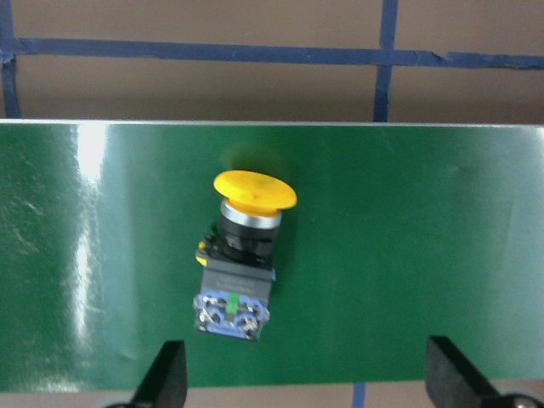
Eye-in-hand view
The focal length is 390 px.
- Is the spot at (46,62) nearer than 10 centimeters to the camera or not? Reply YES or NO.
= NO.
- Quick sanity check: the spot at (71,386) more than 40 centimeters out from the camera? Reply YES or NO.
= NO.
- What depth would a depth sensor at the camera report for the spot at (359,184)? Measure in centimeters.
= 20.5
- how much behind the spot at (190,179) is the spot at (358,34)
Measure in centimeters.
= 5.3
- Estimate how far from the lens the spot at (78,350) is. Measure in centimeters.
= 21.7
- The spot at (202,362) is how far from the camera? Measure in centimeters.
= 22.2
- For the log: distance between the spot at (46,62) and the spot at (71,386)? Measure in centimeters.
= 19.6
